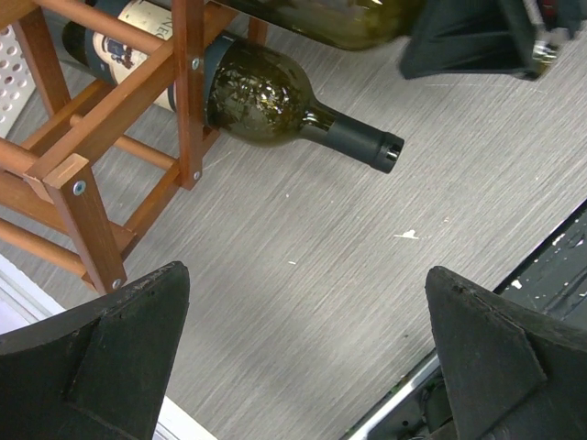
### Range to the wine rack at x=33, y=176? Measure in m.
0.173 m

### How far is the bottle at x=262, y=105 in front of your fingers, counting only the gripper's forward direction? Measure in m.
0.164 m

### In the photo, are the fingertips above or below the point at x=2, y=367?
Above

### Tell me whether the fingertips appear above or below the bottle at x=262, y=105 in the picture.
Below

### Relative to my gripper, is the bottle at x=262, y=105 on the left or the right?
Left

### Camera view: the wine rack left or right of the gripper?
Left

